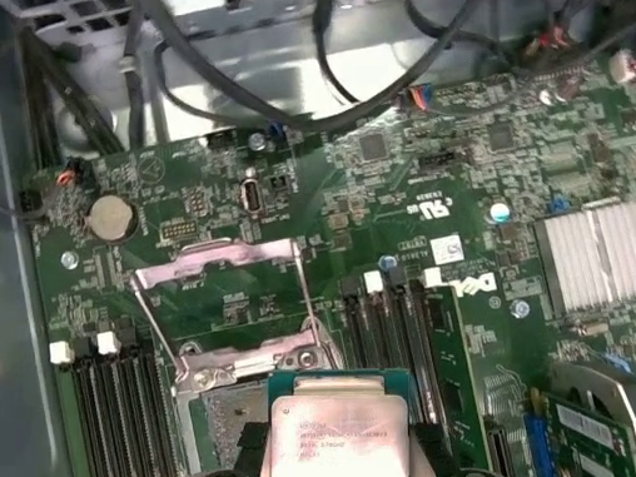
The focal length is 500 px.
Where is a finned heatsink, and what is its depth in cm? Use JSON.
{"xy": [597, 252], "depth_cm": 21.2}
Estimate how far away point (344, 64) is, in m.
0.243
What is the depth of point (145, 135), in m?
0.244
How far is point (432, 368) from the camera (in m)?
0.215
